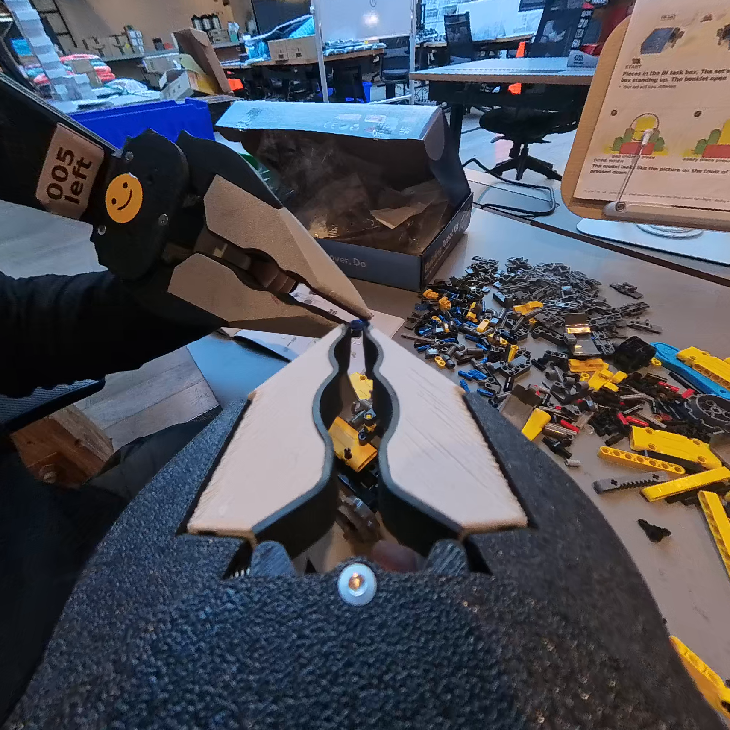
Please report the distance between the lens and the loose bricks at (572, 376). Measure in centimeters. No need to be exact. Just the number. 34
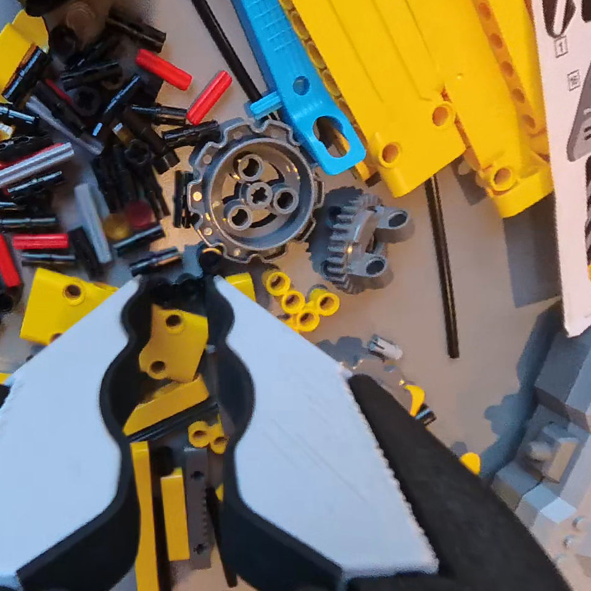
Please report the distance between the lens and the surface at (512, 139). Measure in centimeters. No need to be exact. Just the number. 16
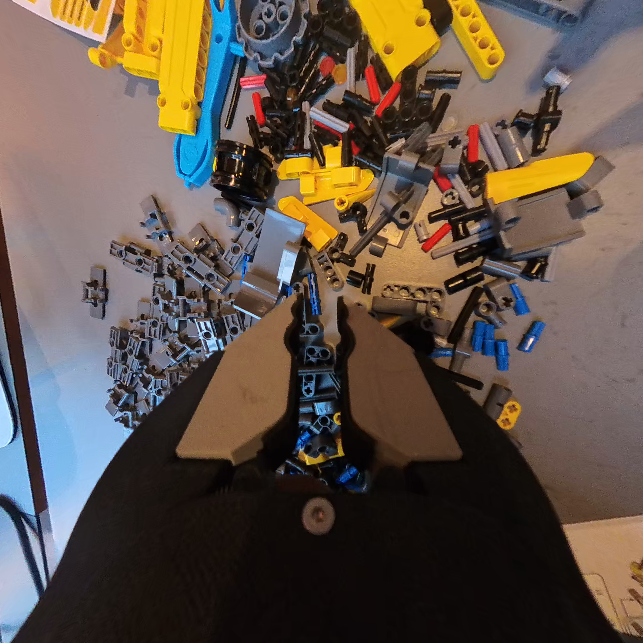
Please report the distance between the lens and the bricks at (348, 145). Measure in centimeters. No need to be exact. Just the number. 14
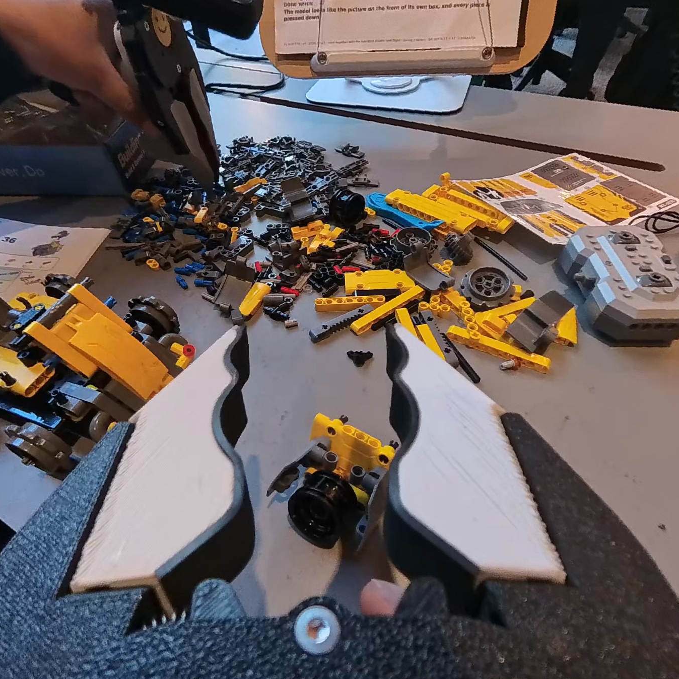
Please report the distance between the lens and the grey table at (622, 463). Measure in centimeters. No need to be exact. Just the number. 24
